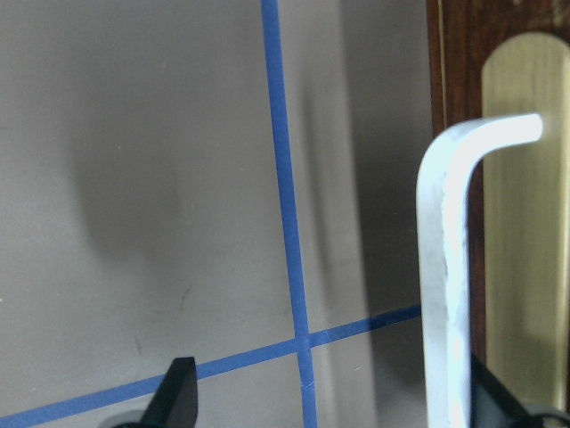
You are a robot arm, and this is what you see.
1. Estimate how far from the lens the cream handle at (443, 267) is. Use centimetres. Round it. Don't guess: give "none" if it isn't shown.
It's 13 centimetres away.
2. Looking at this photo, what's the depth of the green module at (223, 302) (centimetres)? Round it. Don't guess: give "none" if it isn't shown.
none
3. For this image, determine the depth of the point at (128, 252). Use centimetres. Round it.
I'd estimate 23 centimetres.
